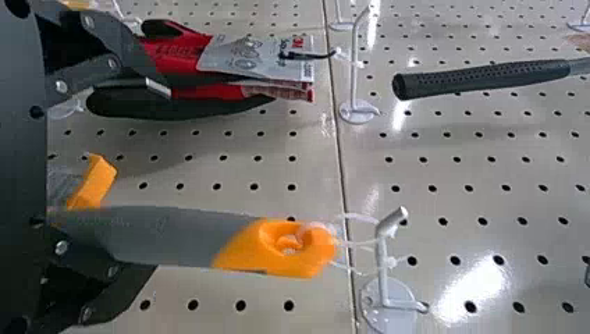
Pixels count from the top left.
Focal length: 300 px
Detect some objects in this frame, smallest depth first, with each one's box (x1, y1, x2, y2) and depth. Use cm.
- white metal pegboard hook: [360, 207, 429, 334], 17.8 cm
- red and black tool: [86, 19, 274, 121], 23.3 cm
- black zip tie: [278, 50, 337, 61], 24.0 cm
- white metal pegboard hook: [340, 6, 381, 124], 28.7 cm
- white metal pegboard hook: [328, 0, 353, 32], 39.8 cm

